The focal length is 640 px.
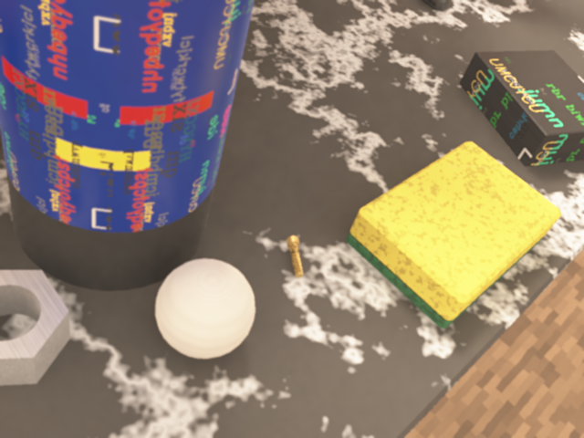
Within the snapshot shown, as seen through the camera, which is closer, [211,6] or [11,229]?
[211,6]

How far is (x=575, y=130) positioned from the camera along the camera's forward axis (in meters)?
0.398

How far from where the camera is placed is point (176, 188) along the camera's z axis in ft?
0.799

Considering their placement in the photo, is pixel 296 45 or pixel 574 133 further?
pixel 296 45

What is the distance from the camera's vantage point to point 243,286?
9.91 inches

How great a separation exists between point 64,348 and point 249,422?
7.9 cm

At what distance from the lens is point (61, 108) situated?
0.205 metres

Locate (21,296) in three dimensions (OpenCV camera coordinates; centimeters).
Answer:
(-10.6, 3.0, 25.0)

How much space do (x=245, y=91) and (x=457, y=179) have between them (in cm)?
13.8

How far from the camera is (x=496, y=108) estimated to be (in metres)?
0.423

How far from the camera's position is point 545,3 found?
0.580 m

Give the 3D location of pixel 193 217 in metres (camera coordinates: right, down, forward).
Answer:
(-0.041, -0.001, 0.271)

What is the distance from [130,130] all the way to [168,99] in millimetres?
16

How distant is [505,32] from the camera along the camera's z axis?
52.4cm

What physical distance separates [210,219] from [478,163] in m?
0.153

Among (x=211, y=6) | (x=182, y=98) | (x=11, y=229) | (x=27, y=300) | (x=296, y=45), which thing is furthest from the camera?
(x=296, y=45)

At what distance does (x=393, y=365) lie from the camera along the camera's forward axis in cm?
28.6
